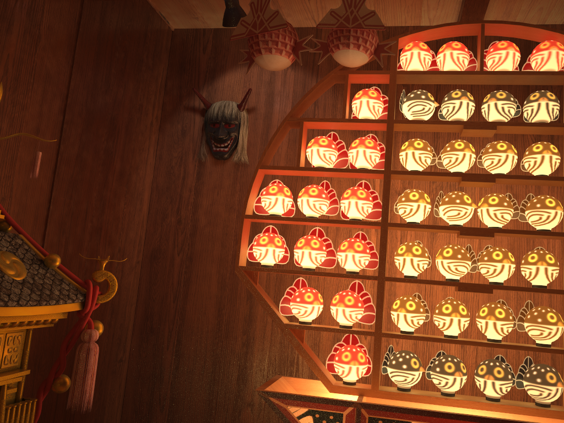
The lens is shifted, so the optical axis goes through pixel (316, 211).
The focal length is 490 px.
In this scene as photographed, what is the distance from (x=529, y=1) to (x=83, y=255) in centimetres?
252

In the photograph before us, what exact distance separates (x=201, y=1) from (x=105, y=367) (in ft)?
6.65

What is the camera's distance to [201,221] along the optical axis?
2.79m

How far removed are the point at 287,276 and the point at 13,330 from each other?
5.05 ft

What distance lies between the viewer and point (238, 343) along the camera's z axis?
2.64 m

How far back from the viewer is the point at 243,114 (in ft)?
9.24

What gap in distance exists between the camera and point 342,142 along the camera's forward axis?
2178mm

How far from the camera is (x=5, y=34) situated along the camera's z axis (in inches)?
69.8

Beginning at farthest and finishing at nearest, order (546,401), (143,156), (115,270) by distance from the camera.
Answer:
(143,156) → (115,270) → (546,401)

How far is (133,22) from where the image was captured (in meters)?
2.59

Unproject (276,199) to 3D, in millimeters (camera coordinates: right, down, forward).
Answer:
(-167, -53, 2073)

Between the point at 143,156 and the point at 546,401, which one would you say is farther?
the point at 143,156

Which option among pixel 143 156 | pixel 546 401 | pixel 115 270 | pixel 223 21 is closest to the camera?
pixel 546 401

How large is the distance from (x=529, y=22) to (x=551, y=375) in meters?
1.87

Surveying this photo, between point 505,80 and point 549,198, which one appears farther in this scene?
point 505,80

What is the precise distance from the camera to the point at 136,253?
2.74m

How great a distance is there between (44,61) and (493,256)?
196cm

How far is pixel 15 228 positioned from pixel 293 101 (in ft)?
5.77

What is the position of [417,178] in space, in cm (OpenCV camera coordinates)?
(43, -14, 206)

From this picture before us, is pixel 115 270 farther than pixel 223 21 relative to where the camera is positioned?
Yes

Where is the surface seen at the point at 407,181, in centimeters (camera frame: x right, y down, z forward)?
(50, -16, 264)

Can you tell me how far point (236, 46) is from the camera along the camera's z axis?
294 centimetres

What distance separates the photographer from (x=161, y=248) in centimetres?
280
